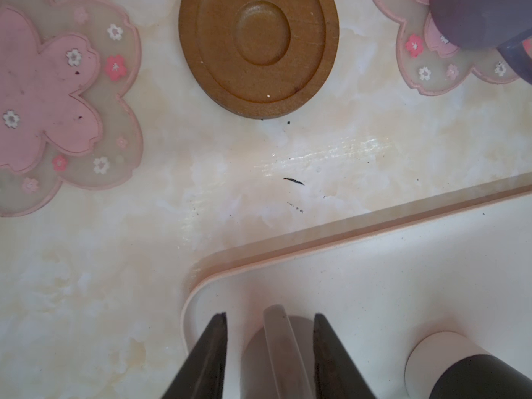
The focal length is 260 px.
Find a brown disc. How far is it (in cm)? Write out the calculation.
Pixel: (257, 19)
Endpoints: (180, 37), (338, 37)
Span in the image = 338 − 180 = 158 px
Real span ≈ 10.8 cm
Distance = focal length × real span ÷ span in the image = 260 × 10.8 ÷ 158 = 17.8 cm
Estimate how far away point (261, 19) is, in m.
0.178
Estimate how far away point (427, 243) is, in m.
0.208
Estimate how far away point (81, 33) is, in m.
0.171
